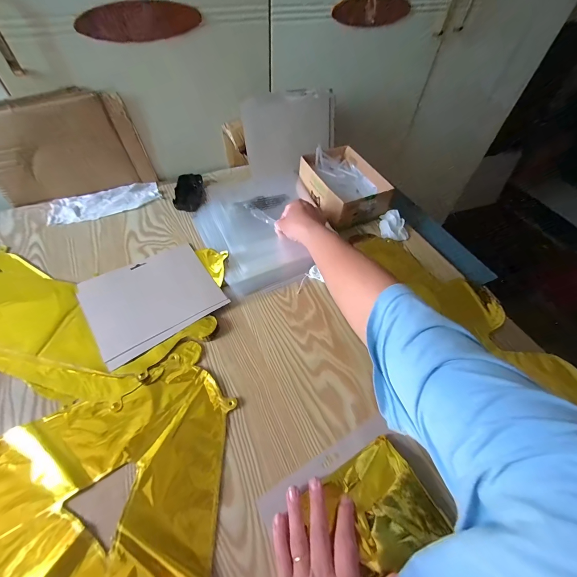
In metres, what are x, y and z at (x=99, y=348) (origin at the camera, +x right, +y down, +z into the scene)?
(-0.277, 0.089, 0.421)

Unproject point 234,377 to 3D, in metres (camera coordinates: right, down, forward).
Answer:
(-0.077, 0.128, 0.408)

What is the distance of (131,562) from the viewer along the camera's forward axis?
0.291m

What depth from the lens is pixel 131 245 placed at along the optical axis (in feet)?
1.814

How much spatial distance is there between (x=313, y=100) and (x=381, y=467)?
2.261 feet

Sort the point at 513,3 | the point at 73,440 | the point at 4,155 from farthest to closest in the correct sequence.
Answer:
the point at 513,3, the point at 4,155, the point at 73,440

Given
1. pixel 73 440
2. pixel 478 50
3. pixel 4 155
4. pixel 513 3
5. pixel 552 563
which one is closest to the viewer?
pixel 552 563

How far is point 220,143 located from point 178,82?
0.138 metres

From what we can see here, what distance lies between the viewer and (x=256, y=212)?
0.590 meters

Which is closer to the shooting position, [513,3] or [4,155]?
[4,155]

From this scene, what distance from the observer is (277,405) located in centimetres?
38.8

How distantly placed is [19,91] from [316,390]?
2.218 feet

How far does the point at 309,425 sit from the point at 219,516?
14.1cm

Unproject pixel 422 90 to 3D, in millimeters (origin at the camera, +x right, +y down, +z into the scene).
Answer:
(389, -574, 845)

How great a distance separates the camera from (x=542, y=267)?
0.512m

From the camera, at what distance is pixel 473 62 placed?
29.14 inches

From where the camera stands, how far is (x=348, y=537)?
284 mm

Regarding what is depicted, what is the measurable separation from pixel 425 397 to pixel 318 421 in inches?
7.08

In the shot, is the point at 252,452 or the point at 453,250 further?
the point at 453,250

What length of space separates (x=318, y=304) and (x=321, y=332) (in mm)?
51

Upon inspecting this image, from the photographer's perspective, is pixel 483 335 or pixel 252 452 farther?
pixel 483 335

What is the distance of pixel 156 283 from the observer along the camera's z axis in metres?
0.500

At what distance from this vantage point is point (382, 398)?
30.9cm
